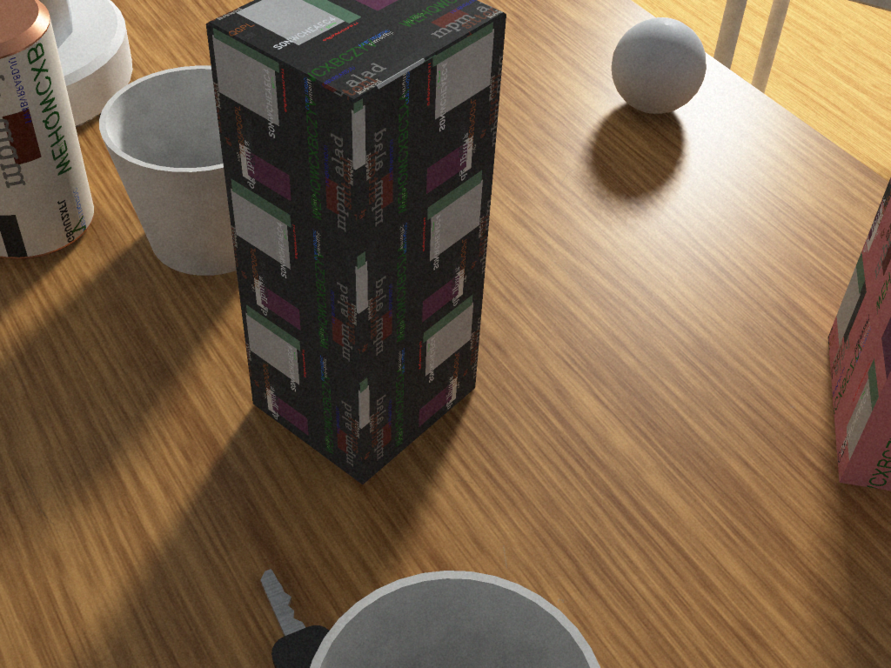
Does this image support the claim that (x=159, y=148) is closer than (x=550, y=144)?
Yes

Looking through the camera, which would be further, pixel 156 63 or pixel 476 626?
pixel 156 63

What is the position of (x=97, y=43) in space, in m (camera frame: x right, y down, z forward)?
(-0.205, -0.172, 0.668)

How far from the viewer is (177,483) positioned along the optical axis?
0.485 meters

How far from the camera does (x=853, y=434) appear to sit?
1.601 feet

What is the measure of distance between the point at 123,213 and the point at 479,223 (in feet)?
0.809

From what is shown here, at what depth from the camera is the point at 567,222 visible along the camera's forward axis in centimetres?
62.1

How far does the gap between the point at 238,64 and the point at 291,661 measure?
0.716ft

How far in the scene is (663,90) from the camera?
66.5 cm

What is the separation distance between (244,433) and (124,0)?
0.403 metres

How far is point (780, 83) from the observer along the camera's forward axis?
2160 mm

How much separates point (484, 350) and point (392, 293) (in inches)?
5.11

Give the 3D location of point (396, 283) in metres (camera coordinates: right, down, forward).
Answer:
(-0.019, -0.019, 0.425)

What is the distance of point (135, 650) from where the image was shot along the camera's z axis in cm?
42.9

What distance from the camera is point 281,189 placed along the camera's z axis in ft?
1.329

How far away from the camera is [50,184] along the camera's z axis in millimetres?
557

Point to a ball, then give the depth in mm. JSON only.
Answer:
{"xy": [659, 65], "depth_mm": 658}

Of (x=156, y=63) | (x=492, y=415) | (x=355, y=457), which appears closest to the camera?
(x=355, y=457)
